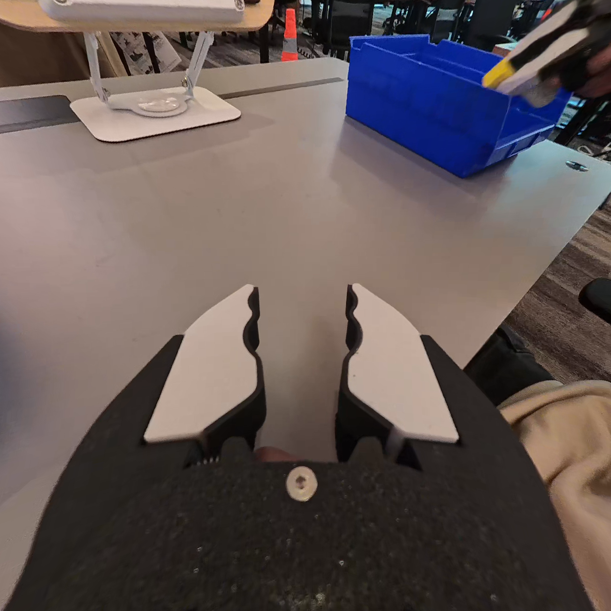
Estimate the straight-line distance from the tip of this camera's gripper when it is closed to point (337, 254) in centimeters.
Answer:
13.2

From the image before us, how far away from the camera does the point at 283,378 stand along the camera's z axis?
0.184 m

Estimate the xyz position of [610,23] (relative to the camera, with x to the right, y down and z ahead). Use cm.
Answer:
(30.2, -27.9, 25.4)

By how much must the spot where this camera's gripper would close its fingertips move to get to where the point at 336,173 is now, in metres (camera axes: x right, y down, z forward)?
(0.044, -0.174, 0.215)

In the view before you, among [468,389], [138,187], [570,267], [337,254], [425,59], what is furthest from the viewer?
[570,267]

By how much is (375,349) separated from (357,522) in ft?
0.161

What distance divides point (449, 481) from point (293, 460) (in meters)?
0.123

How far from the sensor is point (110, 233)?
0.252 m

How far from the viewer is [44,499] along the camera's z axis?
134mm

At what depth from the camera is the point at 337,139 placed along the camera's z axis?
1.394 ft

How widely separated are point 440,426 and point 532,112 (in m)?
0.611

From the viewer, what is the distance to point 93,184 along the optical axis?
0.295 metres

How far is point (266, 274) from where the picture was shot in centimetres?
23.9

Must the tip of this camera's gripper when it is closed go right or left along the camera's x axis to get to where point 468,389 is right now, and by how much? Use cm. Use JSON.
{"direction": "right", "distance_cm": 4.7}

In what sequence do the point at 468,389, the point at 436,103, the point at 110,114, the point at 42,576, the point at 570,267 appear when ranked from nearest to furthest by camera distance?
1. the point at 42,576
2. the point at 468,389
3. the point at 436,103
4. the point at 110,114
5. the point at 570,267

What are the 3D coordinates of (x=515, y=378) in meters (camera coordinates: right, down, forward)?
(0.275, 0.095, 0.335)

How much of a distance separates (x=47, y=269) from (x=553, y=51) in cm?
56.2

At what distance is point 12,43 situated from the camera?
1.052m

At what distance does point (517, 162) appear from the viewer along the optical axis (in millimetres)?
435

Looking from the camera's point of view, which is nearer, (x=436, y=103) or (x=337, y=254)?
(x=337, y=254)

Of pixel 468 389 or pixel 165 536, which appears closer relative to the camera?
pixel 165 536

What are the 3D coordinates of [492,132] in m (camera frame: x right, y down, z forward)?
(0.236, -0.218, 0.324)

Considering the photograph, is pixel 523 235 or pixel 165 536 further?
pixel 523 235

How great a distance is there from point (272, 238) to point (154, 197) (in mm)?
148

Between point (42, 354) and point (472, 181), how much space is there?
52.3cm

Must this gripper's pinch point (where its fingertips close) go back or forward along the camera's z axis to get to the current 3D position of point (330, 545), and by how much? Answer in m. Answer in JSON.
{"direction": "back", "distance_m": 0.102}

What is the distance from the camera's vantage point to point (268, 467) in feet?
0.170
